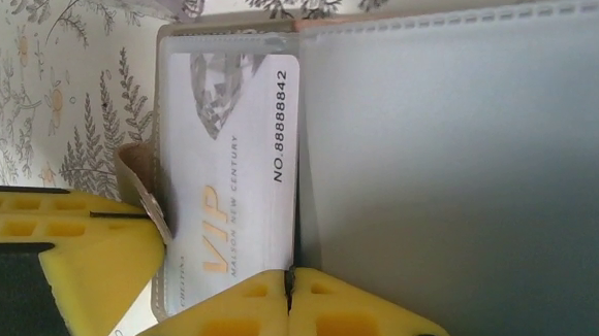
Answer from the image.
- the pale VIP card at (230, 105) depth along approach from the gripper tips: 3 centimeters
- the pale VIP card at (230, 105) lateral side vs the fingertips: left
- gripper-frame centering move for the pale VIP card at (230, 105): left: 1 centimeter and up: 4 centimeters
